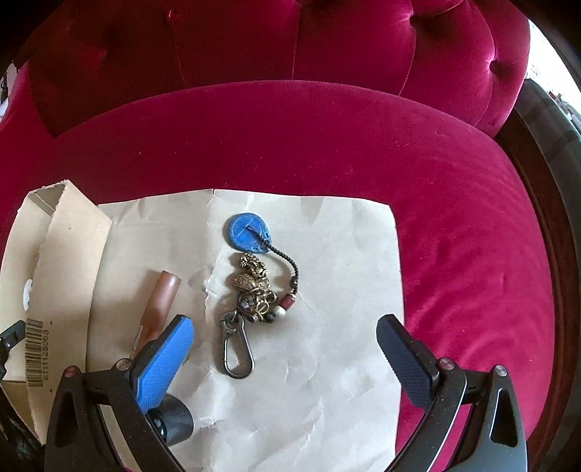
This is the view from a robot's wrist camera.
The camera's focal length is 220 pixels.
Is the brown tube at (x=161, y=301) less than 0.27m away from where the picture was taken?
Yes.
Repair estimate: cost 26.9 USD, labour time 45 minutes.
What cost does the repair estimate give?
26.9 USD
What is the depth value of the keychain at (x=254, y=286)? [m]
About 0.136m.
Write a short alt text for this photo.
Gripper above small items on a red seat
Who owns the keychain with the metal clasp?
The photo can't tell me that.
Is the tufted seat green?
No, it's red.
